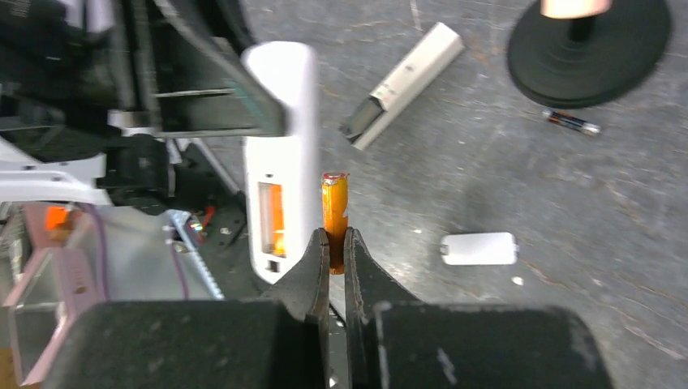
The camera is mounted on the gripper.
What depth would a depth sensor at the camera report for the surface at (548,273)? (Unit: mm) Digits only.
285
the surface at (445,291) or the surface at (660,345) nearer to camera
surface at (660,345)
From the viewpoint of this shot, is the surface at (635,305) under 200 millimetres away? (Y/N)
N
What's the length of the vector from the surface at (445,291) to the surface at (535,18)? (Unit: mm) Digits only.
260
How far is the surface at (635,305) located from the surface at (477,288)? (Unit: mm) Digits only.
110
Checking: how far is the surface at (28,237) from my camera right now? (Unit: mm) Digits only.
767
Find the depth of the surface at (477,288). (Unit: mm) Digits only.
311
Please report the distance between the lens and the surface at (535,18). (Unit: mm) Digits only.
310
